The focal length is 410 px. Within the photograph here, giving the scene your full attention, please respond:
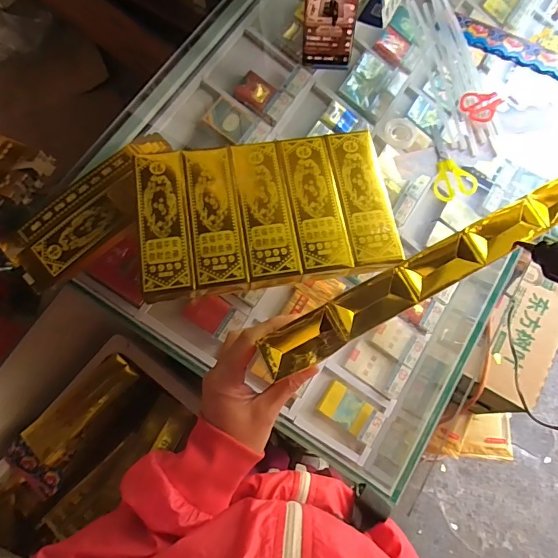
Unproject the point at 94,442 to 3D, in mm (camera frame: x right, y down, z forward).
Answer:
(-404, 359, 890)

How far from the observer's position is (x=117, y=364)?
919 mm

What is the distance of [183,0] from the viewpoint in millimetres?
1222

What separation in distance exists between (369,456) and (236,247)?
411 millimetres

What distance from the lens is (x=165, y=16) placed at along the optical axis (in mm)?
1571

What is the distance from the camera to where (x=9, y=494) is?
32.80 inches

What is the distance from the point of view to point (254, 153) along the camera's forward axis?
549 mm

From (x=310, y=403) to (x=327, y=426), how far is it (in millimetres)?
48

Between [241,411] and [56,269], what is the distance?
35.8 cm

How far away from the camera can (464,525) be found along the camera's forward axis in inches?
45.78

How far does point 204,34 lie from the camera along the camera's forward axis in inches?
26.21

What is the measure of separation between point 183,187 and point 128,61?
1535 mm

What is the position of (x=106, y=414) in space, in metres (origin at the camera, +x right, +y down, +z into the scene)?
(-0.382, 0.300, 0.898)

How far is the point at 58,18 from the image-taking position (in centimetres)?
173.6

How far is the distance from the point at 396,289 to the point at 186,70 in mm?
528

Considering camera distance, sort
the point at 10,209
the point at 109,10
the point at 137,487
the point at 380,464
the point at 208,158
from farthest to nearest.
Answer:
the point at 109,10 > the point at 10,209 > the point at 380,464 > the point at 208,158 > the point at 137,487

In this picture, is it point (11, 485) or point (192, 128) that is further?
point (11, 485)

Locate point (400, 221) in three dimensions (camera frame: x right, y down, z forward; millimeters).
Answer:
(213, -100, 710)

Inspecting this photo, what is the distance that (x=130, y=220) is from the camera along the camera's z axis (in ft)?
1.784

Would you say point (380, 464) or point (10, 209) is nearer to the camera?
point (380, 464)

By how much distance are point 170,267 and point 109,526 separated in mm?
270

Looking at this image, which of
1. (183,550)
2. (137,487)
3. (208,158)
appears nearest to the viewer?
(183,550)
